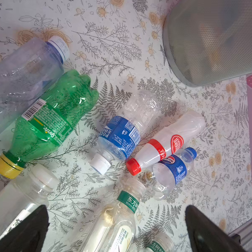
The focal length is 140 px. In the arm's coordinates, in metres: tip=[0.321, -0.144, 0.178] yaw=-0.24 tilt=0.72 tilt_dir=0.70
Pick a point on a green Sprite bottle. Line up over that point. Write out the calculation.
Green Sprite bottle: at (52, 118)
Spot straight below the gripper: (70, 173)
Error right in the picture ≈ -0.035 m
Error up in the picture ≈ 0.076 m
Picture right, in the arm's axes = (cos(yaw), sin(yaw)) = (cos(-0.24), sin(-0.24)) = (0.971, -0.238)
Picture up, in the arm's axes = (-sin(yaw), cos(yaw)) = (0.238, 0.971)
Move = error right × picture right + error up × picture up = -0.035 × (0.971, -0.238) + 0.076 × (0.238, 0.971) = (-0.016, 0.082) m
Target = tip + move = (0.321, -0.144) + (-0.016, 0.082) = (0.305, -0.062) m
Length of the move = √((-0.016)² + 0.082²) = 0.084 m
Lined up before moving (within 0.02 m)? 0.084 ≥ 0.02, so no
